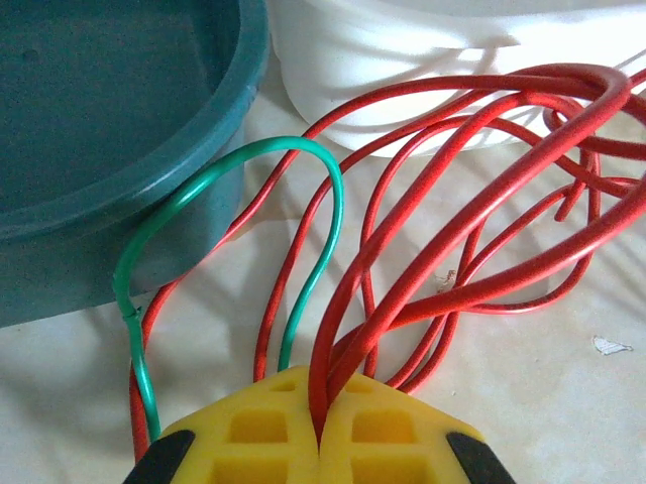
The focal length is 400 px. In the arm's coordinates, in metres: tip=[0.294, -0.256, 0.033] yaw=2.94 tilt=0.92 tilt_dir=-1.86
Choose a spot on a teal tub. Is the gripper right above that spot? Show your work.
Teal tub: pixel (122, 121)
Where the gripper would land: (319, 390)
Gap right in the picture ≈ -0.071 m
Gap up in the picture ≈ 0.092 m
Picture right, in the arm's axes = (cos(yaw), sin(yaw)) = (cos(2.94), sin(2.94)) = (-0.980, 0.200)
Picture up, in the arm's axes = (-sin(yaw), cos(yaw)) = (-0.200, -0.980)
Move = gap right × picture right + gap up × picture up = -0.071 × (-0.980, 0.200) + 0.092 × (-0.200, -0.980) = (0.051, -0.104) m
Goal = tip + move = (0.294, -0.256) + (0.051, -0.104) = (0.345, -0.360) m
Length of the move = √(0.051² + (-0.104)²) = 0.116 m
Lined up (within 0.02 m)? 0.116 ≥ 0.02, so no
